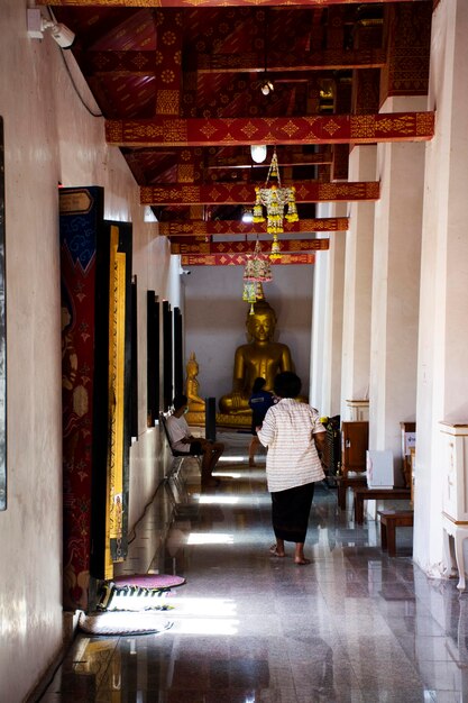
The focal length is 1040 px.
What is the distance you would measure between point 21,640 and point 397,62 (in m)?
6.83

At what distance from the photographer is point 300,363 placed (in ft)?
76.0

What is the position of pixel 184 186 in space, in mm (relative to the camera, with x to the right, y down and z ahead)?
(-503, -1675, 10570)

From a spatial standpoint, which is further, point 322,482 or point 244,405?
point 244,405

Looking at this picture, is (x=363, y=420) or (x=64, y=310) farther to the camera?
(x=363, y=420)

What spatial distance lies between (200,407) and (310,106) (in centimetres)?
811

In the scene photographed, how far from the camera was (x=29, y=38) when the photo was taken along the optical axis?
193 inches

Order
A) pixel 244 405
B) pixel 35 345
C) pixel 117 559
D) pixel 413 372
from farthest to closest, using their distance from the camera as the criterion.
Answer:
1. pixel 244 405
2. pixel 413 372
3. pixel 117 559
4. pixel 35 345

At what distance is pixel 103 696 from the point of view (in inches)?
185

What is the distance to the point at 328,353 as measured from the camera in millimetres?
15586

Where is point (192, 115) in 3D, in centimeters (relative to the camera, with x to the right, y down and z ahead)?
(-40, -227, 995)

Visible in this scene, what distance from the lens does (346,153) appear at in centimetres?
1437

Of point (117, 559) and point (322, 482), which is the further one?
point (322, 482)

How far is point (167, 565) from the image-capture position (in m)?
7.83

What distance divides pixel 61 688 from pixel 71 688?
0.16ft

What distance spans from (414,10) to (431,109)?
2048 millimetres

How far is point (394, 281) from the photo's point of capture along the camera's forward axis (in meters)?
9.82

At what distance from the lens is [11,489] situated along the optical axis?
4301 millimetres

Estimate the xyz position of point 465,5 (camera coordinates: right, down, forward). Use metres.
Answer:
(1.57, -2.35, 7.04)

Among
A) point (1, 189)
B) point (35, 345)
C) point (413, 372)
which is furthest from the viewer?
point (413, 372)

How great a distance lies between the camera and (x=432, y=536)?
7461mm

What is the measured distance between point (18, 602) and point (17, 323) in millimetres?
1180

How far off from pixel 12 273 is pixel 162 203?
6623 mm
